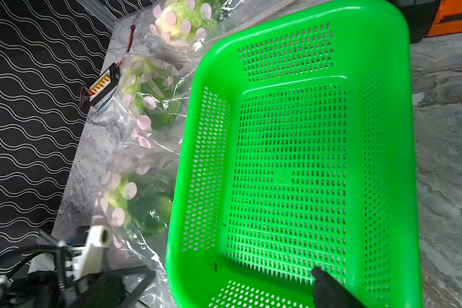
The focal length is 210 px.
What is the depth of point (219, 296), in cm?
28.4
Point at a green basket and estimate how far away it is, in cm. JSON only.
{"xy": [295, 192], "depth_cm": 31.6}
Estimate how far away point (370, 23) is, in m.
0.240
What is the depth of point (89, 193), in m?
0.588
